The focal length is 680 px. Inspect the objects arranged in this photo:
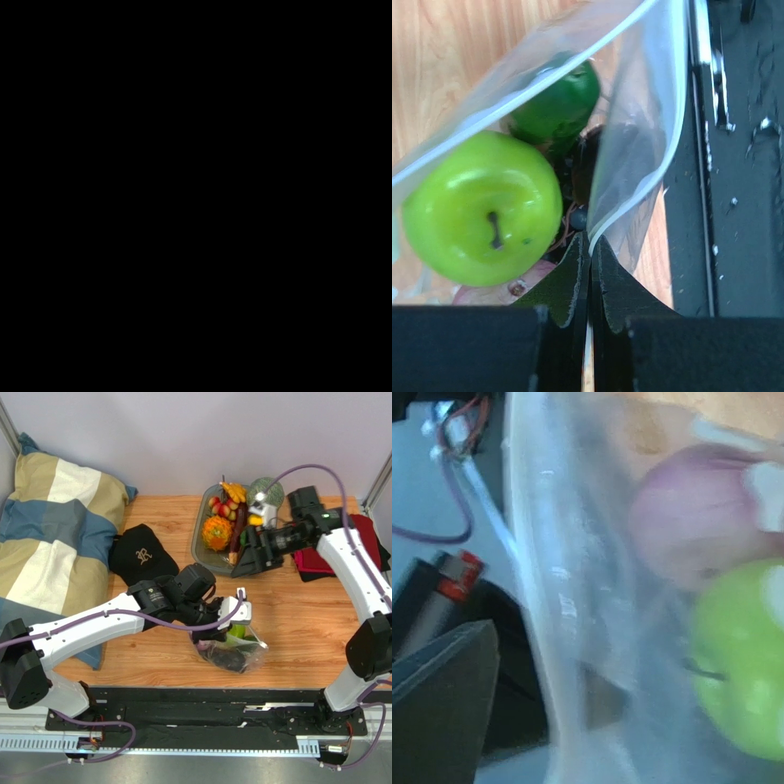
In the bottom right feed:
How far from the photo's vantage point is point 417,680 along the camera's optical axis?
0.385ft

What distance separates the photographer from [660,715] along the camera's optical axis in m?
0.234

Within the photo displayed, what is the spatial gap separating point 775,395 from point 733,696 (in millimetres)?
211

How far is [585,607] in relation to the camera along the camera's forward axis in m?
0.225

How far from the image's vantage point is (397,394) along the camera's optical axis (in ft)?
1.713

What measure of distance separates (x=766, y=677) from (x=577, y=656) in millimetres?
65

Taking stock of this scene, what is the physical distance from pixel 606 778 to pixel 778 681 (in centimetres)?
6.6

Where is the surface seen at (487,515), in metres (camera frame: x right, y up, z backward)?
(-0.089, 0.066, -0.633)

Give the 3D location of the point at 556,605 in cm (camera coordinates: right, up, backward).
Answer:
(-0.9, -0.5, -22.3)

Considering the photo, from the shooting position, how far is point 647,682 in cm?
23.2

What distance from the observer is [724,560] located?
0.238 meters

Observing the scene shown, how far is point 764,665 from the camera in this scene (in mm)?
228

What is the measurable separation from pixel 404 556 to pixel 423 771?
70.3 centimetres

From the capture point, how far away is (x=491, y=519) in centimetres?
62.8

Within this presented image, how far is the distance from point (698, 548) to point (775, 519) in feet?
0.110

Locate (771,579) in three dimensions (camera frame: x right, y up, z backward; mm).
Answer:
(65, 3, -235)

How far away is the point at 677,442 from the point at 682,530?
0.039 meters

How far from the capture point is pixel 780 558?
9.44 inches
